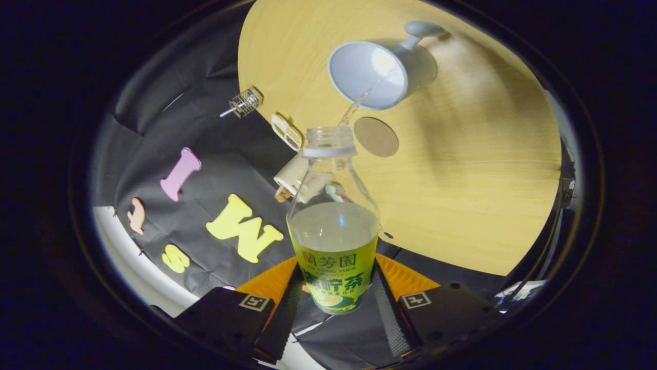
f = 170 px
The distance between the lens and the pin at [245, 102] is 47 cm.
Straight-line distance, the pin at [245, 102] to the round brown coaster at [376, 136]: 50 cm.
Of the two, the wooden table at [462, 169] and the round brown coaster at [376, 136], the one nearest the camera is the wooden table.
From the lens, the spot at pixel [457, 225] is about 33 cm away.
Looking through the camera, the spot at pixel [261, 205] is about 71 cm away.
